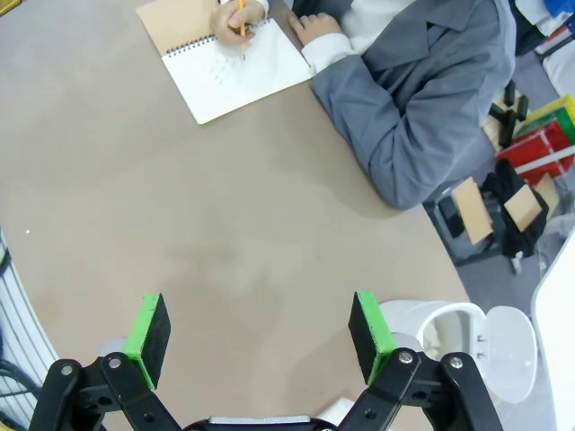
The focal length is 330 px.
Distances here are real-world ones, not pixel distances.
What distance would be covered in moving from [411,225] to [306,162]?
0.645 feet

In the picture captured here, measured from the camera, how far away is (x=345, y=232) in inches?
18.40

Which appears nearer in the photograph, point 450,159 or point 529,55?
point 450,159

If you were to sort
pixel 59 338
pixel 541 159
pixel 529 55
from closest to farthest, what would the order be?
pixel 59 338, pixel 541 159, pixel 529 55

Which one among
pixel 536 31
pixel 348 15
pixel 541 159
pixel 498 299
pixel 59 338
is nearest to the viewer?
pixel 59 338

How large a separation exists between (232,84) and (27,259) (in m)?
0.40

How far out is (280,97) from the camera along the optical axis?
18.86 inches

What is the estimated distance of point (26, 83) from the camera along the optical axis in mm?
376

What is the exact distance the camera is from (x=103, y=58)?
41.7cm

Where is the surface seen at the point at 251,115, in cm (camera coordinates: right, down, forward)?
(-5.5, -15.9, 46.2)

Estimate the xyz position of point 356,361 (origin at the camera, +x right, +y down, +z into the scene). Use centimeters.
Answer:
(9.8, 20.0, 44.0)

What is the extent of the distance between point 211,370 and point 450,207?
104.7cm

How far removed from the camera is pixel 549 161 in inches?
54.38

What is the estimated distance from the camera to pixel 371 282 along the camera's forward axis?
465 millimetres

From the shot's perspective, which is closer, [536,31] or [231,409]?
[231,409]

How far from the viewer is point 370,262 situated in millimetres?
470

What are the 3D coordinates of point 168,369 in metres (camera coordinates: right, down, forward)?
(-0.155, 0.189, 0.376)

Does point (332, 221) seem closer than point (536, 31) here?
Yes

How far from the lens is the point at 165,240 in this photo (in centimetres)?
40.4

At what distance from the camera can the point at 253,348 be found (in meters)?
0.41

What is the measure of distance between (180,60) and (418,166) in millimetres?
387

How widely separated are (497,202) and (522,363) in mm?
1174

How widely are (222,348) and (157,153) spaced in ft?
0.91
